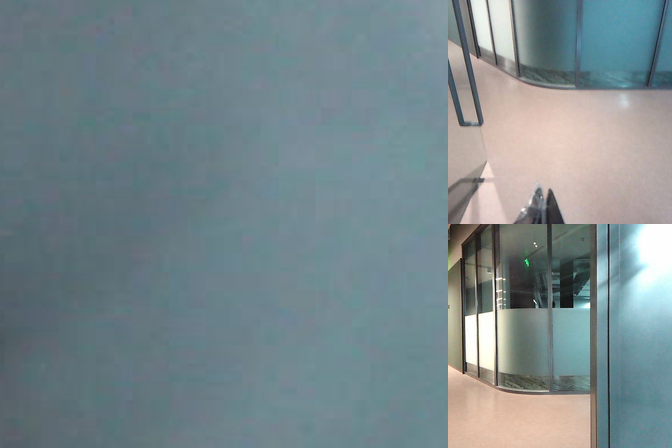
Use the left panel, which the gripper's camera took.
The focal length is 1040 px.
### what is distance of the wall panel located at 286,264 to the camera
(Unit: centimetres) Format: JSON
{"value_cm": 29.9}

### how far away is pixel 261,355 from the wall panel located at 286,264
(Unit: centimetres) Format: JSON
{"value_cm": 3.0}

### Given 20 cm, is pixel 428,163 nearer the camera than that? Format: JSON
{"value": false}

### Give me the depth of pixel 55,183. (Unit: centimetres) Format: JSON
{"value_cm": 30.2}

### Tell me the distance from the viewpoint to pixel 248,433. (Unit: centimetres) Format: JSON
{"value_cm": 31.7}

